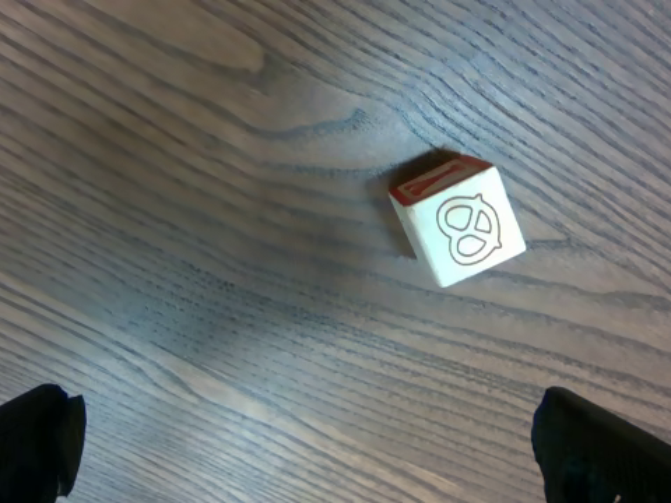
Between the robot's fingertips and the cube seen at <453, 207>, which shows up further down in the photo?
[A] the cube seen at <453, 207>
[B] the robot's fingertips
[B] the robot's fingertips
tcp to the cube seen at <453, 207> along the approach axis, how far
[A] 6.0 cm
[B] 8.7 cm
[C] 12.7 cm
[A] 6.0 cm
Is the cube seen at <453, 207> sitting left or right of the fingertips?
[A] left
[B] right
[B] right
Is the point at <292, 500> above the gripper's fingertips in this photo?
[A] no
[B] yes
[A] no
